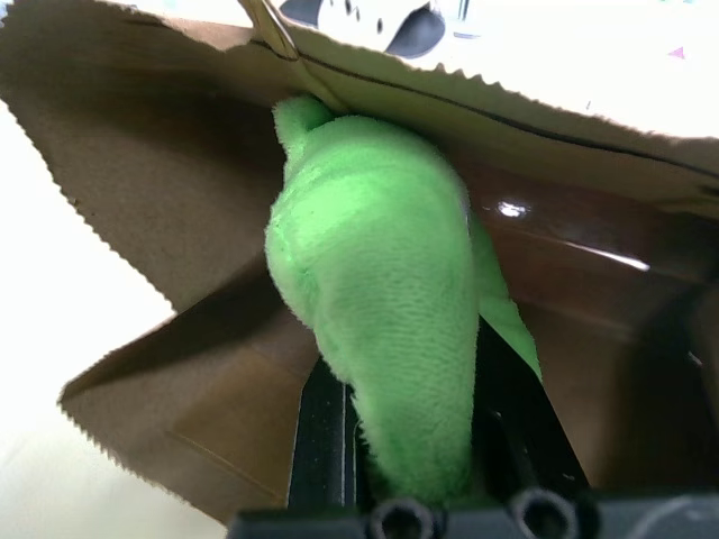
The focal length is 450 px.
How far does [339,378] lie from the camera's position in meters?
0.061

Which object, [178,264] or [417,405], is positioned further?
[178,264]

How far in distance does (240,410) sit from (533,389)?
0.258ft

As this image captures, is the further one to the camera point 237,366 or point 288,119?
point 237,366

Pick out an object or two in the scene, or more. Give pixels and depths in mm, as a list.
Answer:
- lime green plush toy (382, 327): 55 mm

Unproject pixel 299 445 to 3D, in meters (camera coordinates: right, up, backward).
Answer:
(-0.007, -0.024, -0.060)

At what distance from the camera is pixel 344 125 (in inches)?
2.85

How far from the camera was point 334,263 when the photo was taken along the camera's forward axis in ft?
0.183

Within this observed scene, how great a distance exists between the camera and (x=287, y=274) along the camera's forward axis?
0.059 metres

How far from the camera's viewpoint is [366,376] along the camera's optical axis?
56 millimetres

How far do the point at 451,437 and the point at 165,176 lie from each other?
88 millimetres

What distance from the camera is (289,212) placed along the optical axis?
6.1cm

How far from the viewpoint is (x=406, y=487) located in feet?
0.183

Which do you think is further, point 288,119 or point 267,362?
point 267,362

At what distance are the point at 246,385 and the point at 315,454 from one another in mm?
69

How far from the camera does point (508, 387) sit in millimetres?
64

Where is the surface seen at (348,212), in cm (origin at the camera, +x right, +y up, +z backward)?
(-0.1, 0.7, -5.7)

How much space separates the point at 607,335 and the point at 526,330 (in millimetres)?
57
